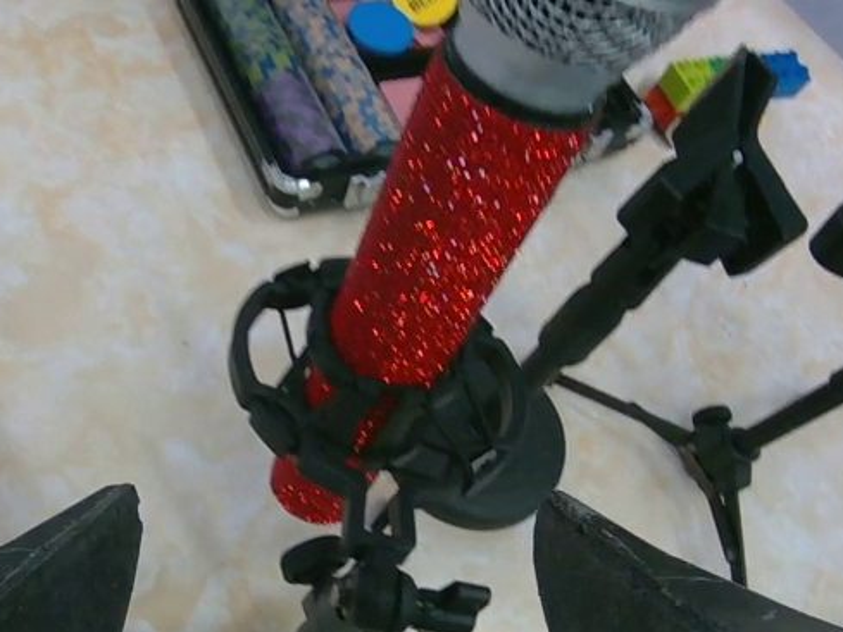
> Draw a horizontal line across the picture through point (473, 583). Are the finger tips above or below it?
Above.
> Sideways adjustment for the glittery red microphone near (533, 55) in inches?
Right: 1.5in.
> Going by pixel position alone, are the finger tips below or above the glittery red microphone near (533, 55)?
Below.
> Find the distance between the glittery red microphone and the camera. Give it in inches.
Roughly 5.5in.
